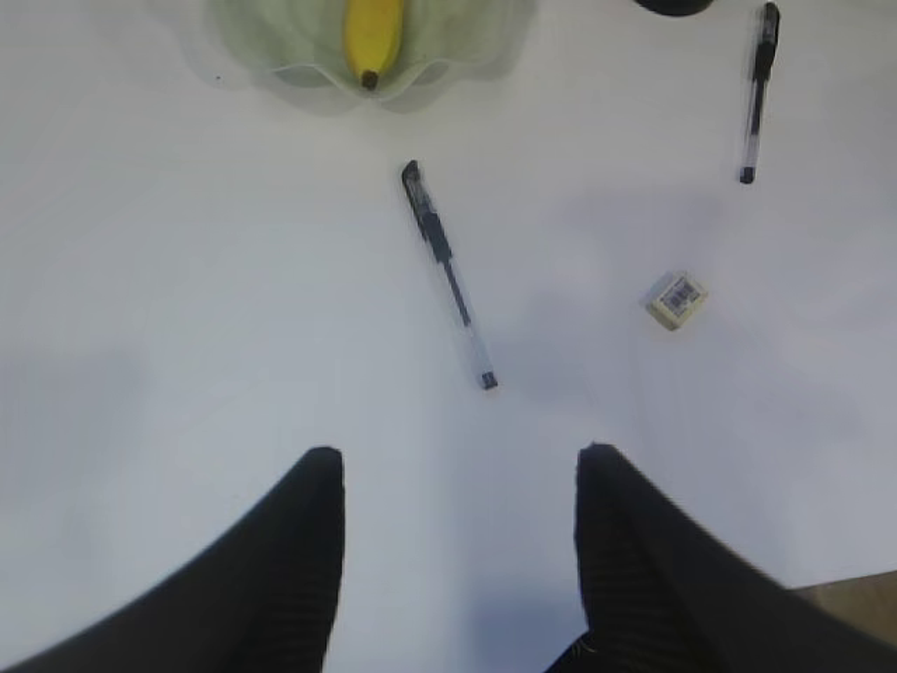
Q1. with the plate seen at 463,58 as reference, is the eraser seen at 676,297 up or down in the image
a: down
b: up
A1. a: down

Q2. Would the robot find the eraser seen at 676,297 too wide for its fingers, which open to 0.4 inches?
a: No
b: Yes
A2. b: Yes

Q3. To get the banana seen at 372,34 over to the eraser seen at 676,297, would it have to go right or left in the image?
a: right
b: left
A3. a: right

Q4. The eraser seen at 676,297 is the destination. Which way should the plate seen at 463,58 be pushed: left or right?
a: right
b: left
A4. a: right

